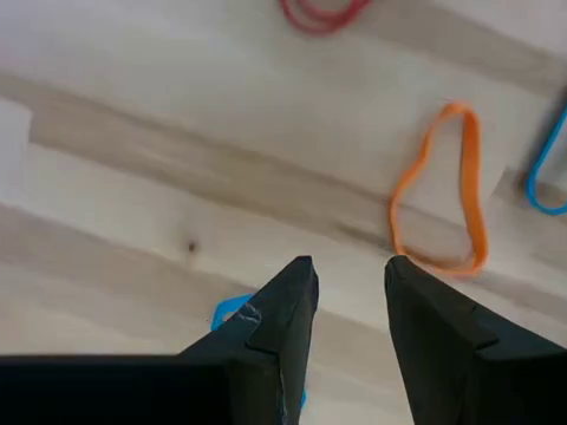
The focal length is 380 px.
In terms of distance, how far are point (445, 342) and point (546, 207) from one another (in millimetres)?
118

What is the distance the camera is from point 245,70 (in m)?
0.147

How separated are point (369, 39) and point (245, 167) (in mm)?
68

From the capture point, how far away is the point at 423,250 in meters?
0.161

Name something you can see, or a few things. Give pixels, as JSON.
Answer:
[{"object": "orange band", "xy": [440, 194]}, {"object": "red band", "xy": [321, 12]}]

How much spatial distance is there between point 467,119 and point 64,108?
159mm

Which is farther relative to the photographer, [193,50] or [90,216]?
[90,216]

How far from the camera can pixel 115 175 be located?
0.167m

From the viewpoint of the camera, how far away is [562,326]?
6.49 inches

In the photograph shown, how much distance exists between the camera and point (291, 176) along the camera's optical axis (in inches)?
6.22

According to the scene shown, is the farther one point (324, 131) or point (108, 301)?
point (108, 301)

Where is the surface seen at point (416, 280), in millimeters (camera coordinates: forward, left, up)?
(86, -31, -16)

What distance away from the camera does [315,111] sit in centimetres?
14.9

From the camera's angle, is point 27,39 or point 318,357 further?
point 318,357

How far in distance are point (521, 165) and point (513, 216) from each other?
0.022 m

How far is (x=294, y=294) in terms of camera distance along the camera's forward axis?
79mm

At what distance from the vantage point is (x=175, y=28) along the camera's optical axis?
0.146 metres

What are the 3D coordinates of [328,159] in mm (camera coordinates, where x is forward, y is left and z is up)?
(154, -19, 21)
